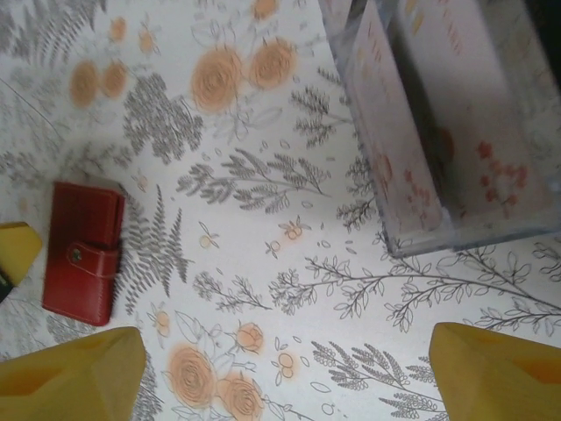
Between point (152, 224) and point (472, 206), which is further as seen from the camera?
point (152, 224)

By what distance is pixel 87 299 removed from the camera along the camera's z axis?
0.846 feet

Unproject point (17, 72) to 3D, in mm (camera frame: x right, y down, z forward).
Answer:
(-271, -141, 345)

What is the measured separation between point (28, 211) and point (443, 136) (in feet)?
1.224

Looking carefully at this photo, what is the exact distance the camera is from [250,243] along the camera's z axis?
20.5cm

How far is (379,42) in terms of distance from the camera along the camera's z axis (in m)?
0.124

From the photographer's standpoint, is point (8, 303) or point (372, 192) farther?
point (8, 303)

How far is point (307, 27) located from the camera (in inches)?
7.46

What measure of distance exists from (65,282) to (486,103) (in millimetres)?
299

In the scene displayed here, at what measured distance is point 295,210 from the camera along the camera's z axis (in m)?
0.190

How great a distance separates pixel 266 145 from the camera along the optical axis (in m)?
0.201

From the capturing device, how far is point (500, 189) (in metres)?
0.093

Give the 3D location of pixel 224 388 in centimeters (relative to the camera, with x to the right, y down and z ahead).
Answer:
(-3.6, 11.1, 21.1)

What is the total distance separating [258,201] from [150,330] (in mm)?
129

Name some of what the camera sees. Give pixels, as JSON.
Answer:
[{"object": "clear plastic tray", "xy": [473, 233]}]

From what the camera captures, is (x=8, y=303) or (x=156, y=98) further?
(x=8, y=303)

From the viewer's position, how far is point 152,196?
0.806ft

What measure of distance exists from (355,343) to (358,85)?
0.126 metres
